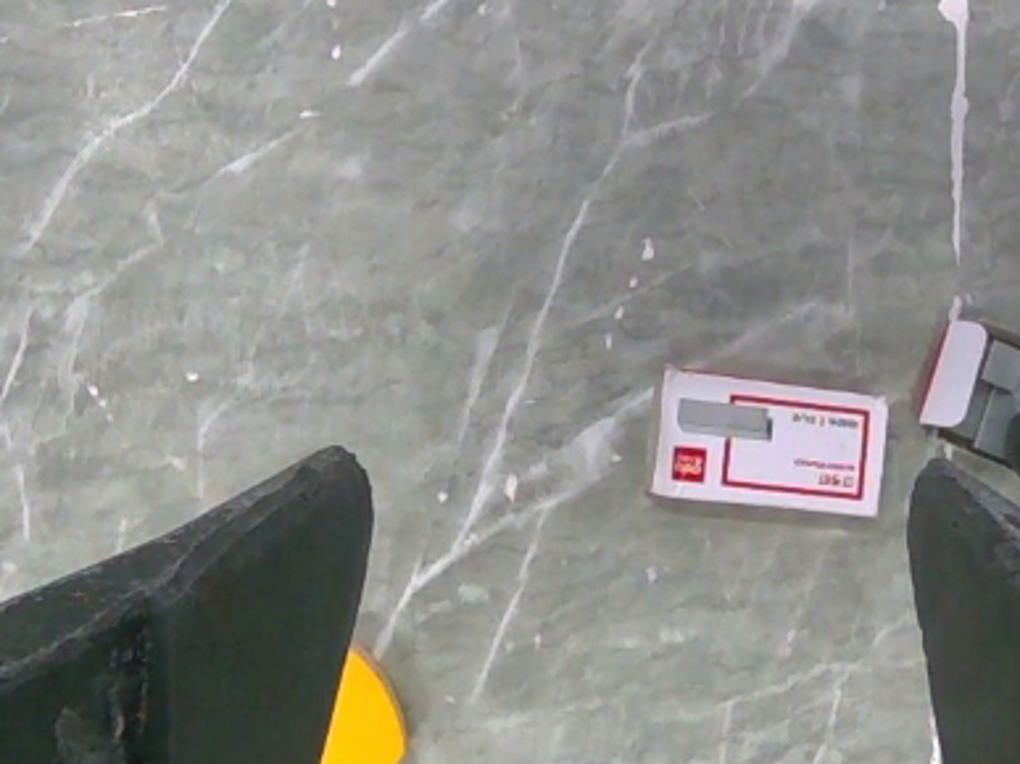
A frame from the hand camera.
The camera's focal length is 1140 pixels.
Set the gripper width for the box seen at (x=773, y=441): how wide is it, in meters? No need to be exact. about 0.04 m
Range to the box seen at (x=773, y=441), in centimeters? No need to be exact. about 34 cm
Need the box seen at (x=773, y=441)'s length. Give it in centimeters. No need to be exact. about 7 cm
